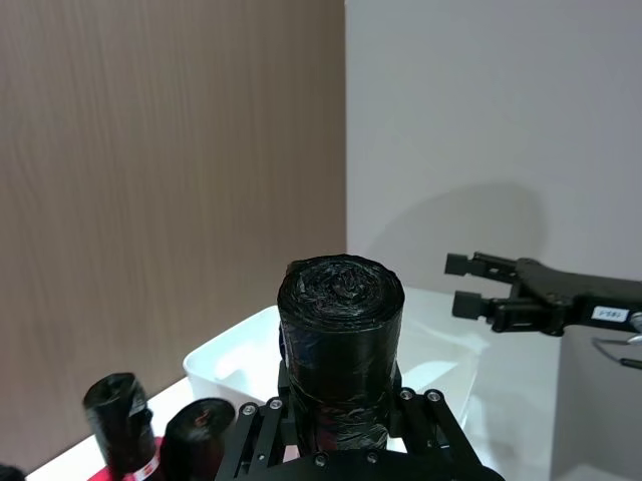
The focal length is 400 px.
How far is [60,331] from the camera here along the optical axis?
0.456m

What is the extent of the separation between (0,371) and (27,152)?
23.1 cm

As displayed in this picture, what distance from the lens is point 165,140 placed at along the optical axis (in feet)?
1.793

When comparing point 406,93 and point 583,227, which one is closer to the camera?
point 583,227

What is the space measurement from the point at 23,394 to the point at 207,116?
1.394ft

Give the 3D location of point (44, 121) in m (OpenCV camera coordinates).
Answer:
(-0.300, -0.124, 0.422)

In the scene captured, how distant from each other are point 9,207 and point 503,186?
2.588 feet

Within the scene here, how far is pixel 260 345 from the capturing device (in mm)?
569

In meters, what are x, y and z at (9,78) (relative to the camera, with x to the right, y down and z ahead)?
(-0.314, -0.158, 0.393)

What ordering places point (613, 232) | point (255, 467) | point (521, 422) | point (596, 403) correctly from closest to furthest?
point (255, 467), point (521, 422), point (613, 232), point (596, 403)

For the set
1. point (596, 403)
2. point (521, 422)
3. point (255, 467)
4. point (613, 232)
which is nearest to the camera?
point (255, 467)

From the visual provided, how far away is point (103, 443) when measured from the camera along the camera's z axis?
0.312 meters

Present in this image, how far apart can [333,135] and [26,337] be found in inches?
26.94

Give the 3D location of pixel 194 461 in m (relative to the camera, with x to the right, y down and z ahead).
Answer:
(-0.088, 0.153, 0.266)

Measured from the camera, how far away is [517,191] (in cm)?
77.9

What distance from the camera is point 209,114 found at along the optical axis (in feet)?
1.985

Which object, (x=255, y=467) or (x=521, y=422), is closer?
(x=255, y=467)

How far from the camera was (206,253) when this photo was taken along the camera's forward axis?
2.065ft

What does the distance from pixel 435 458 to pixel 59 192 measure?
473mm

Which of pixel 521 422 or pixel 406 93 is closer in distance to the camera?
pixel 521 422

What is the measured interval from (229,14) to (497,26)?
48.5 centimetres

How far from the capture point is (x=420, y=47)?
0.806 meters

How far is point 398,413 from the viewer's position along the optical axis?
0.517ft
